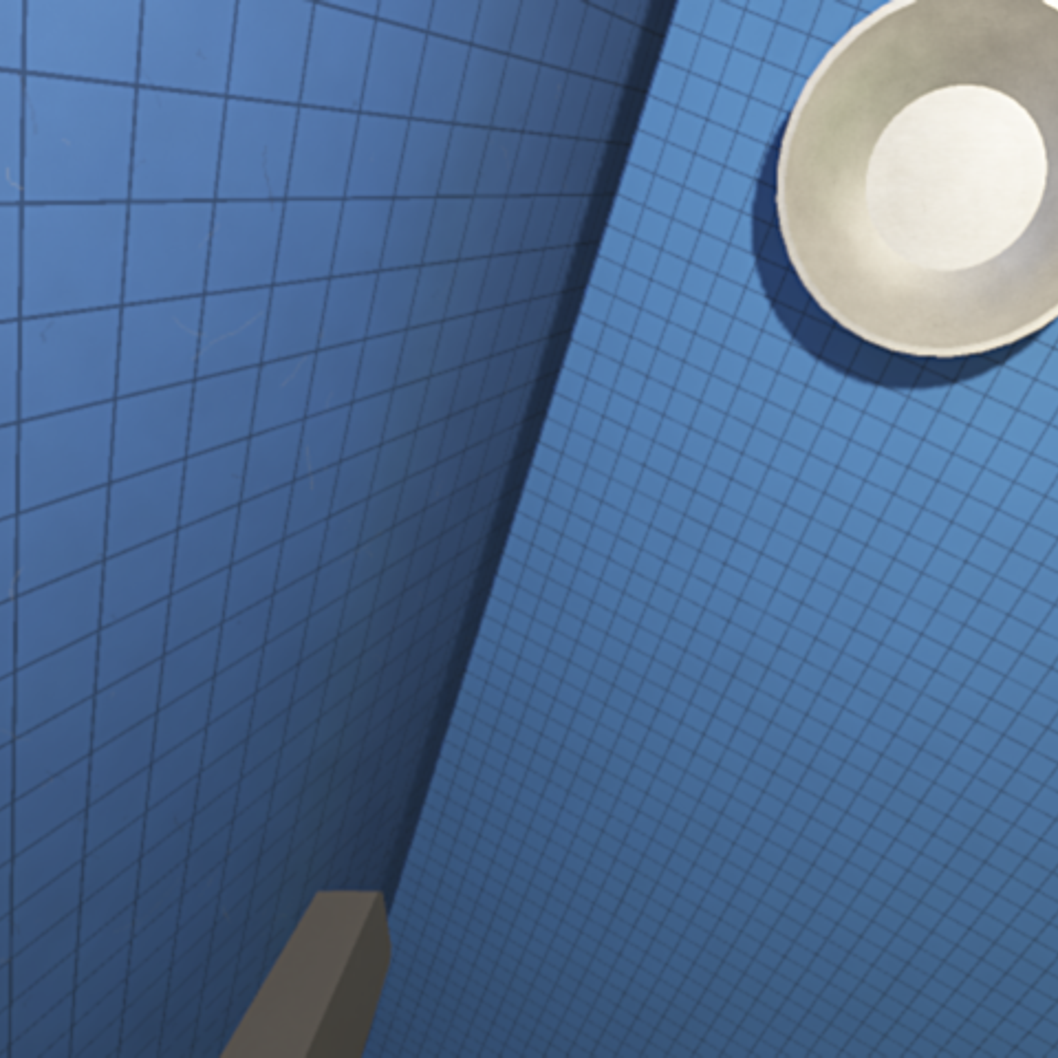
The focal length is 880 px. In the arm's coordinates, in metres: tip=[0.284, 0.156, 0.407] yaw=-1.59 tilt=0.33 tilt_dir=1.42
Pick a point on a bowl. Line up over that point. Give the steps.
Bowl: at (962, 170)
Going straight down, the gripper lands at: (941, 362)
Error right in the picture ≈ 0.000 m
Error up in the picture ≈ 0.078 m
Picture right, in the arm's axes = (cos(yaw), sin(yaw)) = (cos(-1.59), sin(-1.59)) = (-0.019, -1.000)
Picture up, in the arm's axes = (-sin(yaw), cos(yaw)) = (1.000, -0.019)
Move = error right × picture right + error up × picture up = 0.000 × (-0.019, -1.000) + 0.078 × (1.000, -0.019) = (0.078, -0.001) m
Goal = tip + move = (0.284, 0.156) + (0.078, -0.001) = (0.362, 0.155) m
Length of the move = √(0.078² + (-0.001)²) = 0.078 m
Lined up already (within 0.02 m)? 0.078 ≥ 0.02, so no
